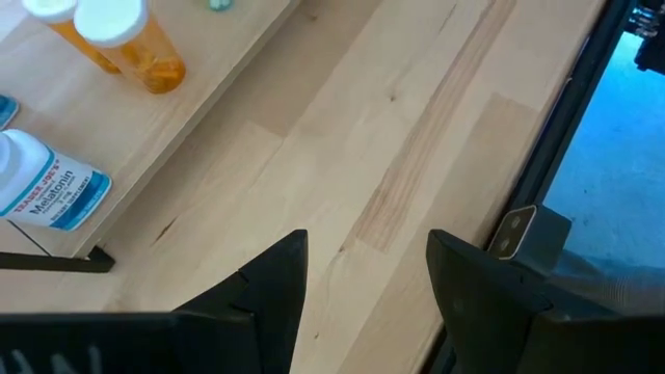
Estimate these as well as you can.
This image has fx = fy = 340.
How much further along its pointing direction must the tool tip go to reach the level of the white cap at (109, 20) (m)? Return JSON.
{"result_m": 0.141}

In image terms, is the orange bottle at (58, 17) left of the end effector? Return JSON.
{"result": true}

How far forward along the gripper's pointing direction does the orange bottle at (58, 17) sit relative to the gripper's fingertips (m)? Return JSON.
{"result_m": 0.148}

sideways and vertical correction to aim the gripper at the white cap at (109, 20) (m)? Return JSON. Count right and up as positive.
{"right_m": -0.156, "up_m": 0.085}

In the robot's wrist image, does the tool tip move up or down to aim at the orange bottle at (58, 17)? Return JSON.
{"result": "up"}

